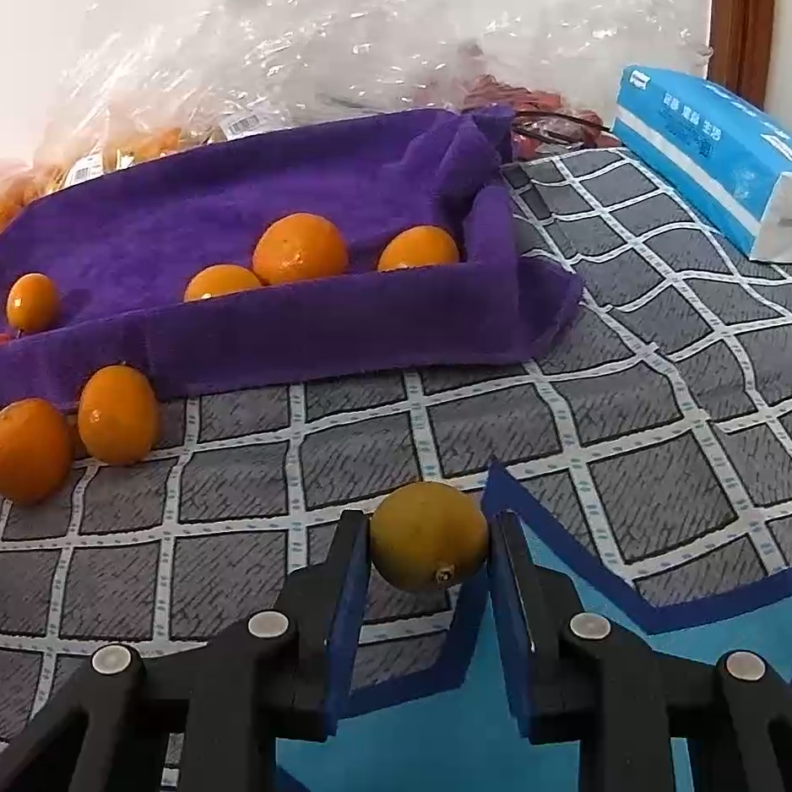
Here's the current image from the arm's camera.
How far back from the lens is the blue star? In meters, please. ~0.10 m.
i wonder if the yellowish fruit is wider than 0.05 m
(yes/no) No.
